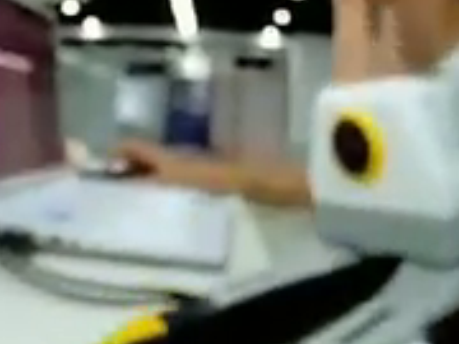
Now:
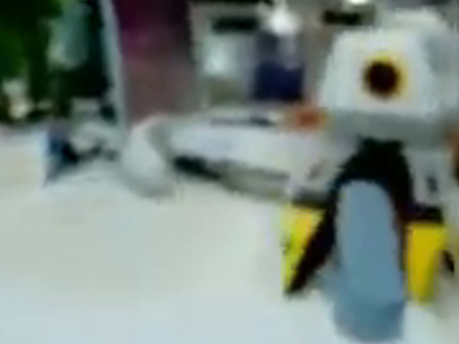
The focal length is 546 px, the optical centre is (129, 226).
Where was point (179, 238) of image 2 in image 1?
out of view
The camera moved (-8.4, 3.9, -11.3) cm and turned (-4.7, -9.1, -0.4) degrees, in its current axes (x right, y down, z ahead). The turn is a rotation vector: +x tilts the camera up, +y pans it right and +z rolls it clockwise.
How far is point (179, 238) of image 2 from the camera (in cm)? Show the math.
Same point in image 1: out of view, so can't triangulate
Depth ≈ 34.0 cm
